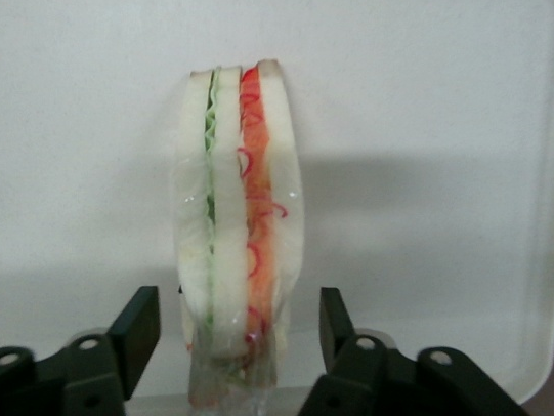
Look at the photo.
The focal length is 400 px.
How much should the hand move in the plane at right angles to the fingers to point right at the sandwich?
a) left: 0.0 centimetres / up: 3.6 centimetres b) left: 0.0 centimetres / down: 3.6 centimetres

a

